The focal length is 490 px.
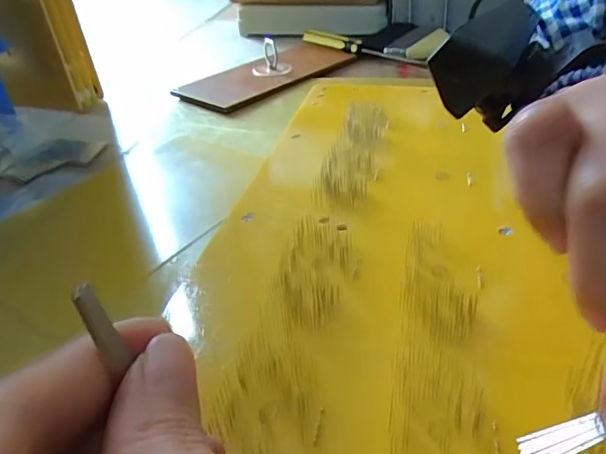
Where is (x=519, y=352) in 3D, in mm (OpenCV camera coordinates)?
(69, 40, 148)

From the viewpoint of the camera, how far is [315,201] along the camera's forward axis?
23.3 centimetres

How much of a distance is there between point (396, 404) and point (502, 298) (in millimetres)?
61

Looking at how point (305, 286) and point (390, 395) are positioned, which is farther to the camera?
point (305, 286)

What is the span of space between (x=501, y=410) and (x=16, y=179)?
14.60 inches

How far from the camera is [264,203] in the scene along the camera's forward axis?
0.235 metres

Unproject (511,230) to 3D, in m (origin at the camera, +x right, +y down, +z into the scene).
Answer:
(0.091, 0.001, 0.205)

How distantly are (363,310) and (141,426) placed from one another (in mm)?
93

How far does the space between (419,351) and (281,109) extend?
33.7cm

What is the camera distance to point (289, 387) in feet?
0.478

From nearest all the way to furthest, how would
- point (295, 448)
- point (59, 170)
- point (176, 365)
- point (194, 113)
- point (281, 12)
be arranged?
1. point (176, 365)
2. point (295, 448)
3. point (59, 170)
4. point (194, 113)
5. point (281, 12)

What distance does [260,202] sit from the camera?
9.27 inches

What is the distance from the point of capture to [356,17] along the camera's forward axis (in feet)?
2.003

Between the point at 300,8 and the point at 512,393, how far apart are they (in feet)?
1.926

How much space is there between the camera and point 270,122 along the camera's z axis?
1.417 ft

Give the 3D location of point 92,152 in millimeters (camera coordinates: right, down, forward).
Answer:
(-162, -58, 406)

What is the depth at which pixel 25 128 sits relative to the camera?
1.367 ft

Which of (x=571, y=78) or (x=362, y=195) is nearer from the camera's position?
(x=571, y=78)

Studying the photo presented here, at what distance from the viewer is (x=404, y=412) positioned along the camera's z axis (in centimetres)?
13.7

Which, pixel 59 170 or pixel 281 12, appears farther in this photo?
pixel 281 12

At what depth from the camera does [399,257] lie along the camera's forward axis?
0.197 m

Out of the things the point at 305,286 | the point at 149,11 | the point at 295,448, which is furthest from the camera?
the point at 149,11

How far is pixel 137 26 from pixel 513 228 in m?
0.975
